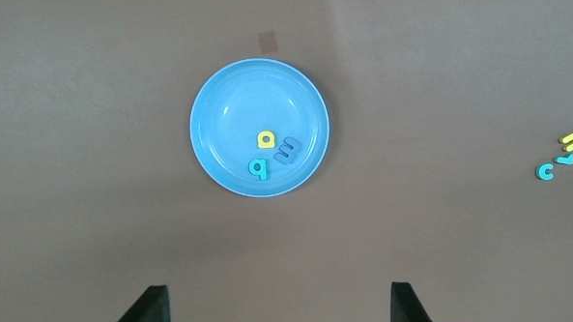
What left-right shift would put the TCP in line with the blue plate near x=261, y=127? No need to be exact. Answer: Estimate: 2 inches to the left.
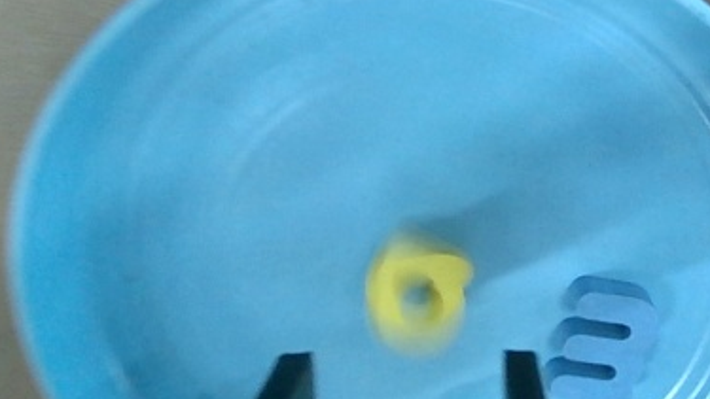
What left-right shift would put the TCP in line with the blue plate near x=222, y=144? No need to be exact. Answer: Estimate: 2 inches to the left.
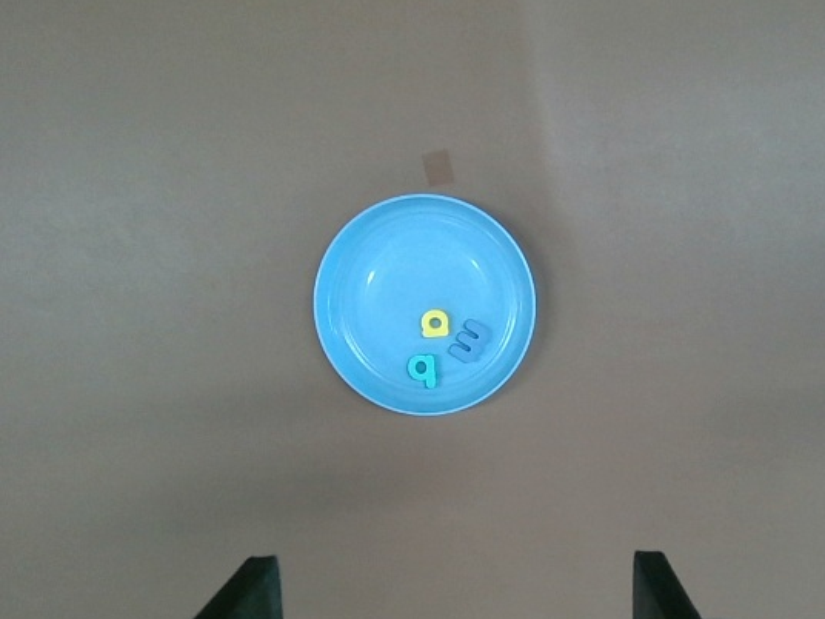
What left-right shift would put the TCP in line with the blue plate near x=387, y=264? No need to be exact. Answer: Estimate: 4 inches to the left.
